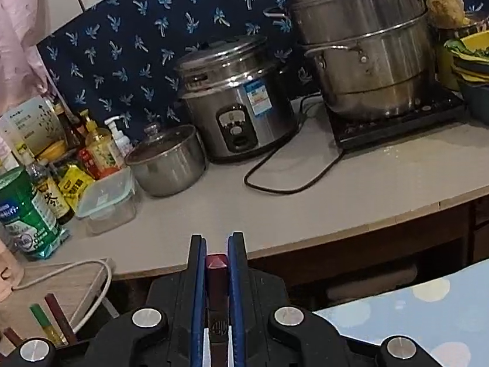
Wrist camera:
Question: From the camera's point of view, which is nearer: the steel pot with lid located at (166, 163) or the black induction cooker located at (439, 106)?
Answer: the black induction cooker

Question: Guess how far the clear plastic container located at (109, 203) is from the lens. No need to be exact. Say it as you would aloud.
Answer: seventy-five centimetres

